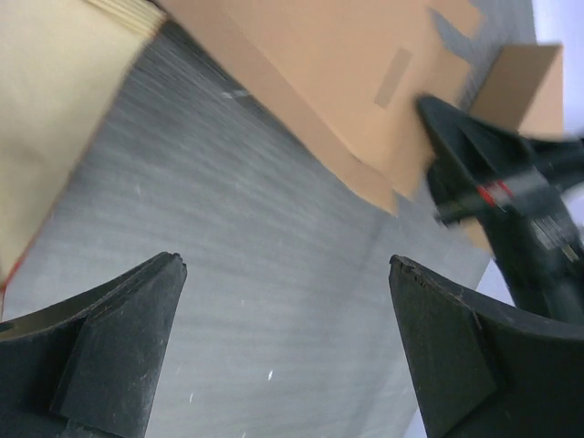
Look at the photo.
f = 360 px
Looking at this photo, what's the depth of the point at [29, 413]? I need it in inches. Digits only.
2.6
How long would a straight line from the point at [29, 413] to the point at [315, 373] be? I need it in inches. Digits only.
13.1
How much distance separates the camera from the point at [315, 373]? I need it in inches. Digits only.
14.4
How big is the depth gap between the point at [219, 224] and the point at [123, 100]? I need it in inches. Digits only.
2.4
camera to the point at [475, 167] distance pls
I need it in inches. Digits only.
10.1
